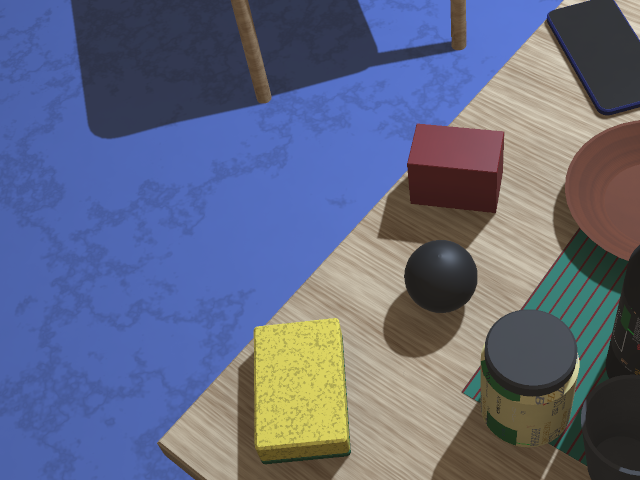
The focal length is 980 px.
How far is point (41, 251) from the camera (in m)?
1.684
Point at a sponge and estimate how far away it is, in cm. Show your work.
Position in the image: (300, 392)
Opposite edges: (294, 322), (303, 460)
Size in pixels = √((303 - 294)² + (460 - 322)²) = 138 px
Real size ≈ 11.2 cm
Depth = focal length × real size / size in pixels = 980 × 11.2 / 138 = 79.5 cm
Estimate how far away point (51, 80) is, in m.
1.928
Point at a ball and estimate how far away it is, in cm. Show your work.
Position in the image: (441, 276)
Opposite edges: (404, 276), (477, 276)
Size in pixels = 477 - 404 = 73 px
Real size ≈ 5.9 cm
Depth = focal length × real size / size in pixels = 980 × 5.9 / 73 = 79.2 cm
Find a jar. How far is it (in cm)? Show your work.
Position in the image: (528, 377)
Opposite edges: (480, 378), (576, 378)
Size in pixels = 576 - 480 = 96 px
Real size ≈ 6.6 cm
Depth = focal length × real size / size in pixels = 980 × 6.6 / 96 = 67.4 cm
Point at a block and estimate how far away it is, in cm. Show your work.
Position in the image: (456, 167)
Opposite edges: (407, 163), (502, 172)
Size in pixels = √((502 - 407)² + (172 - 163)²) = 95 px
Real size ≈ 8.2 cm
Depth = focal length × real size / size in pixels = 980 × 8.2 / 95 = 84.6 cm
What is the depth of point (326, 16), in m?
1.931
